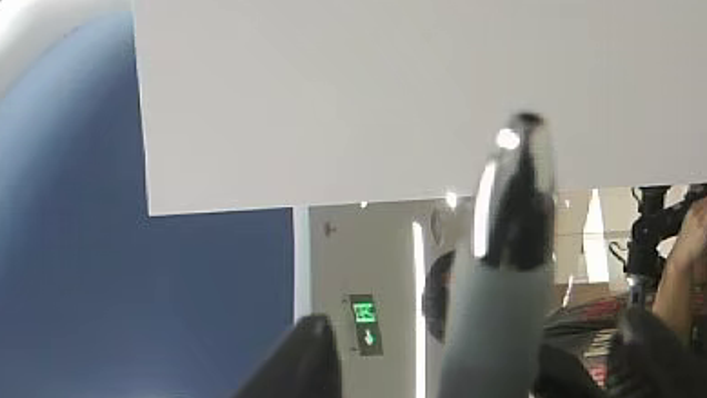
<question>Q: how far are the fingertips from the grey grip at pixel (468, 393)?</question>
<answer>About 16 millimetres straight-line.</answer>
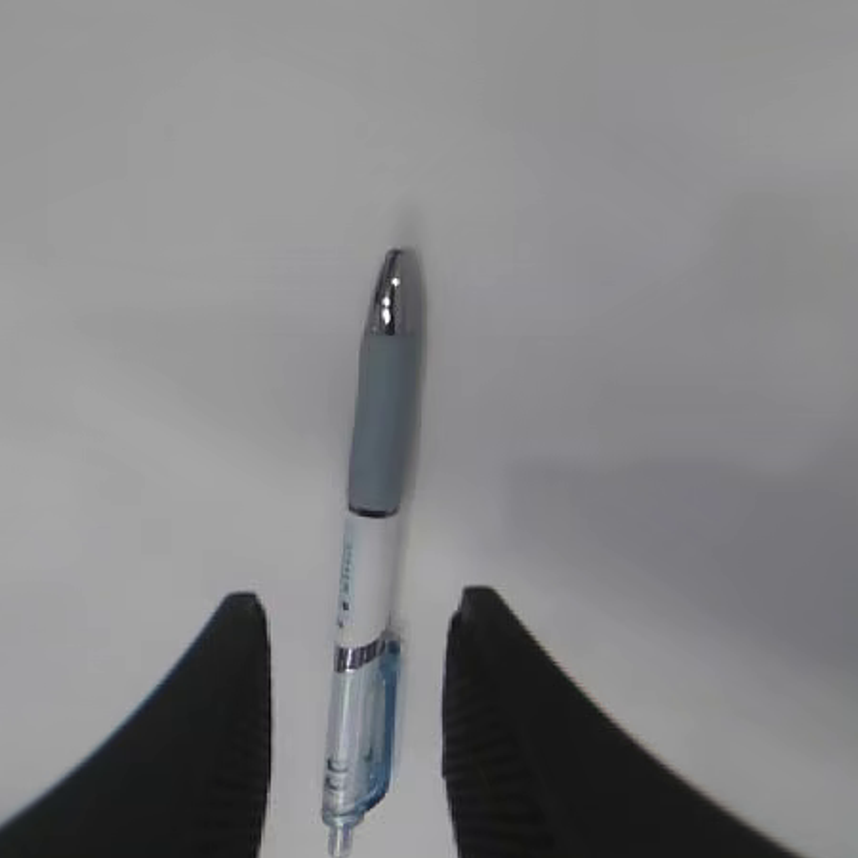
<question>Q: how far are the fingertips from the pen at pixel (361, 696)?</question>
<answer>About 100 millimetres straight-line.</answer>
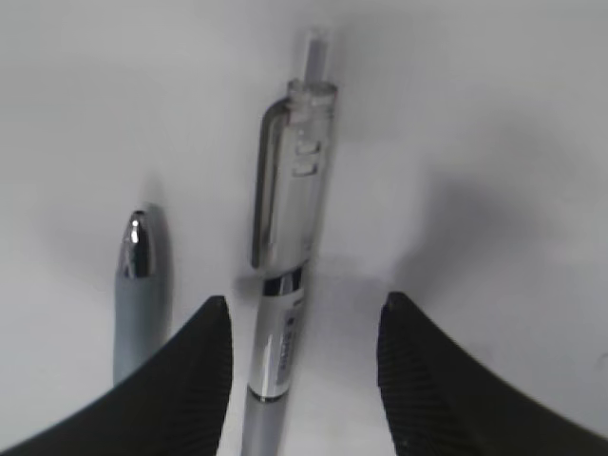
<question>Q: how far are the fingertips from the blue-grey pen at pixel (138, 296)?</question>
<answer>About 42 millimetres straight-line.</answer>
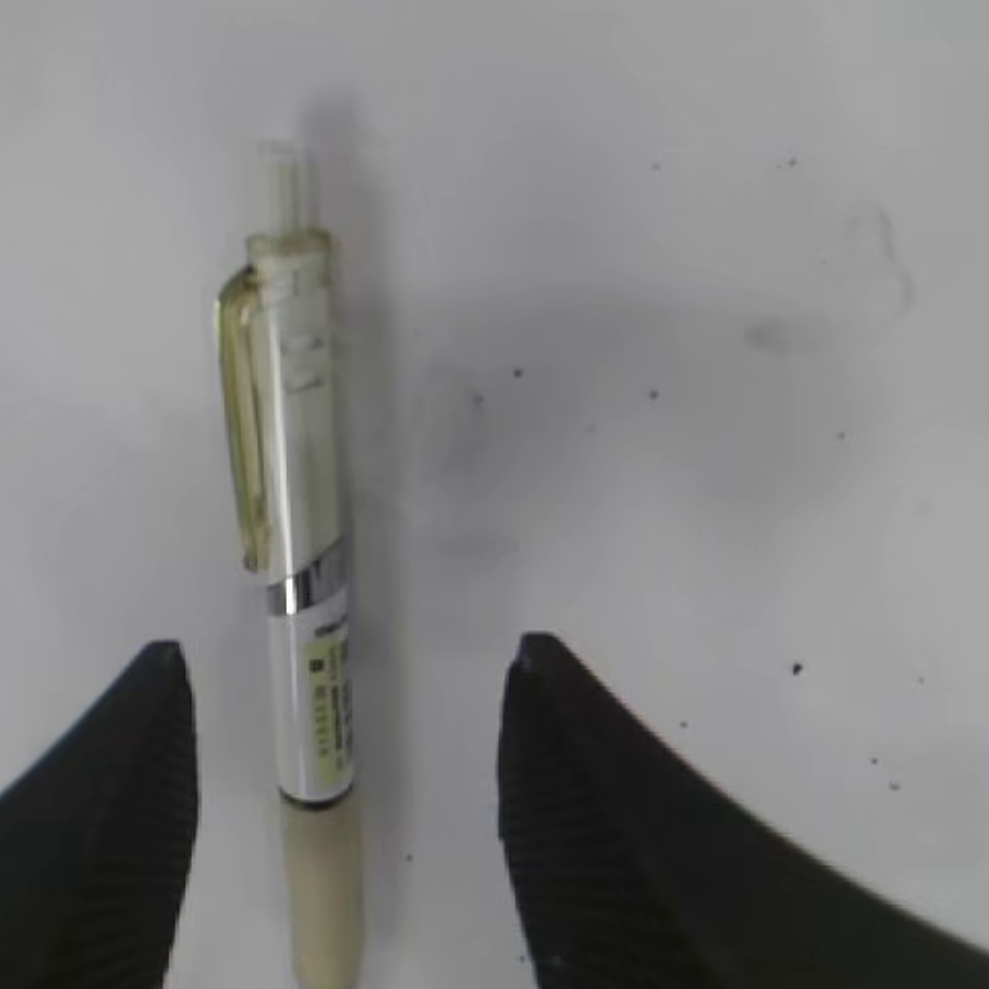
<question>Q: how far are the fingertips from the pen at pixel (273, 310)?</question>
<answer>About 45 millimetres straight-line.</answer>
